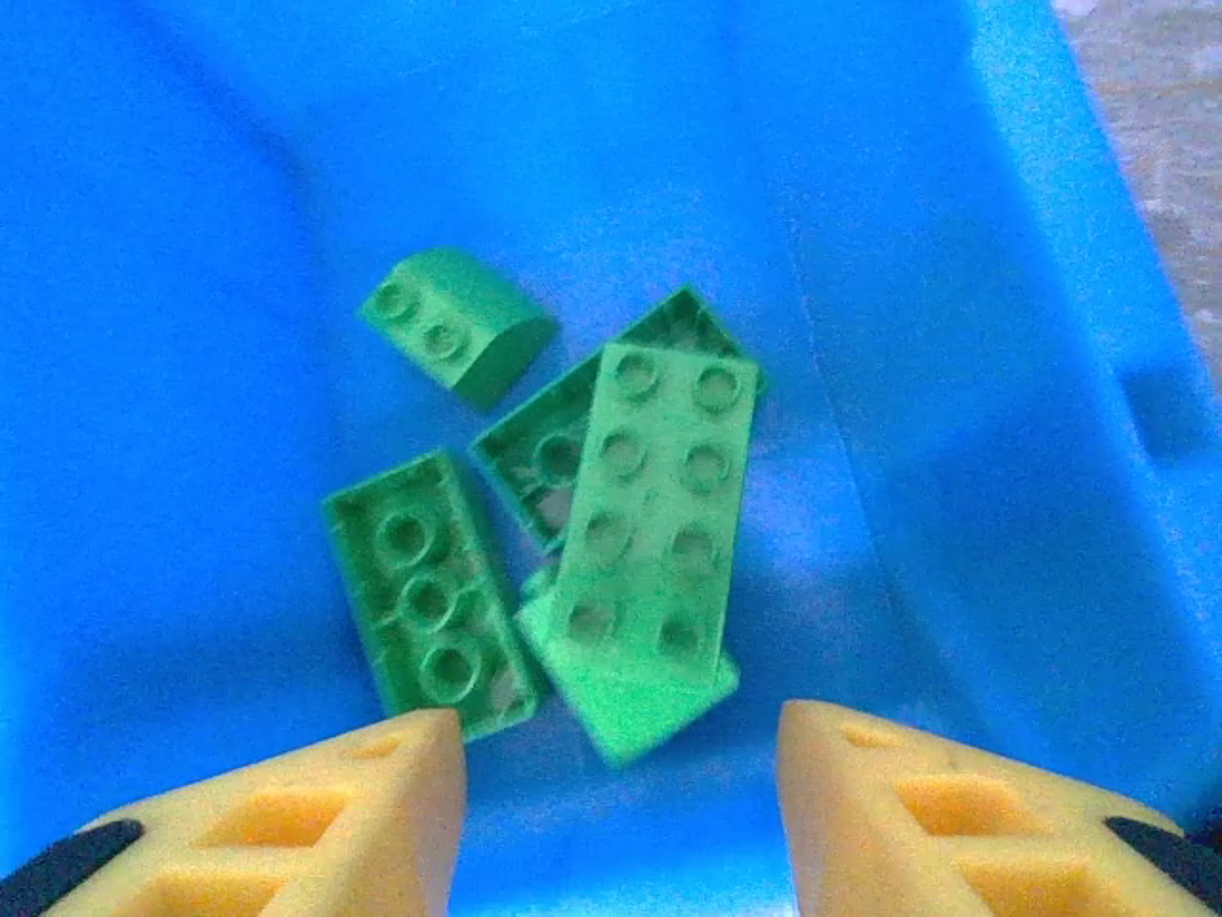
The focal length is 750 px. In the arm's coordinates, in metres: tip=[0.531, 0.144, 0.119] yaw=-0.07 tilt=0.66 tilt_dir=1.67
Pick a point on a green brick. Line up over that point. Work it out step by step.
Green brick: at (409, 533)
Going straight down, the gripper lands at: (657, 696)
Error right in the image ≈ -0.061 m
Error up in the image ≈ 0.036 m
Image right, in the arm's axes = (cos(yaw), sin(yaw)) = (cos(-0.07), sin(-0.07)) = (0.998, -0.070)
Image up, in the arm's axes = (-sin(yaw), cos(yaw)) = (0.070, 0.998)
Move = error right × image right + error up × image up = -0.061 × (0.998, -0.070) + 0.036 × (0.070, 0.998) = (-0.058, 0.040) m
Target = tip + move = (0.531, 0.144) + (-0.058, 0.040) = (0.473, 0.184) m
Length of the move = √((-0.058)² + 0.040²) = 0.070 m
Lined up before the move (within 0.02 m)? 0.070 ≥ 0.02, so no
